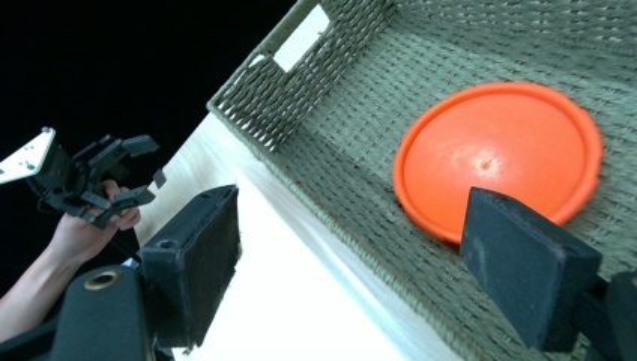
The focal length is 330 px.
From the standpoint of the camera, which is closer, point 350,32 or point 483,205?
point 483,205

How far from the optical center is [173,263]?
64mm

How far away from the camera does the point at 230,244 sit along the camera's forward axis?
9.1 centimetres

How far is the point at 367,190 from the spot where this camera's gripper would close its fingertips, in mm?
224

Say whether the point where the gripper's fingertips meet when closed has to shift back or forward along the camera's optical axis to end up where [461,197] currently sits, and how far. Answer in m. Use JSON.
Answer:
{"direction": "forward", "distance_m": 0.150}

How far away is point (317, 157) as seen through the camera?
0.390 metres

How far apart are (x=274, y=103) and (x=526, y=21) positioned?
267 mm

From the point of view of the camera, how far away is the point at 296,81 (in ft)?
1.298

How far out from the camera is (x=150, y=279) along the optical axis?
0.215ft

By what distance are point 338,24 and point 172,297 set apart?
0.384m

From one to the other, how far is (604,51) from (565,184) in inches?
5.17

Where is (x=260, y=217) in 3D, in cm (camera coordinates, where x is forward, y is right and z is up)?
(40.7, -7.0, -4.4)

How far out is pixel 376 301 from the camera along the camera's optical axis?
0.281 m

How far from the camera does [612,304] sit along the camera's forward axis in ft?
0.192

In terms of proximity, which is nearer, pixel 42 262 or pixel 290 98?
pixel 290 98

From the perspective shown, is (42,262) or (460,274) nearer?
(460,274)

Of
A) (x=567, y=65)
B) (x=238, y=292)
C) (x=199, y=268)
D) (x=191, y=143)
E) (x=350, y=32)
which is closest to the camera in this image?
(x=199, y=268)

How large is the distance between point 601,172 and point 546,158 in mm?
36

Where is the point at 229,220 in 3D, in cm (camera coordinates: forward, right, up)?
(9.0, -2.4, -1.1)

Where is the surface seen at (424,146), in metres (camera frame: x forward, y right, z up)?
(0.300, 0.099, 0.032)

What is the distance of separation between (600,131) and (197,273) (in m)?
0.300

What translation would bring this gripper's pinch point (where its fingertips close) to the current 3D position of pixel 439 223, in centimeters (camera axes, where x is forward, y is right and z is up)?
(14.8, 8.9, -2.5)

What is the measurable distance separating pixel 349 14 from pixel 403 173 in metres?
0.215

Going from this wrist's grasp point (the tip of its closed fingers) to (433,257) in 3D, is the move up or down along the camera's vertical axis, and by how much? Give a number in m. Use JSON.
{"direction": "down", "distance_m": 0.055}

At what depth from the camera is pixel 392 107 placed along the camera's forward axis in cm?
36.1

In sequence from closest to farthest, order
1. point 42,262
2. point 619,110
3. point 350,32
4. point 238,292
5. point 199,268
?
1. point 199,268
2. point 619,110
3. point 238,292
4. point 350,32
5. point 42,262

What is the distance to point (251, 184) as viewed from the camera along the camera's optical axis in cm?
44.4
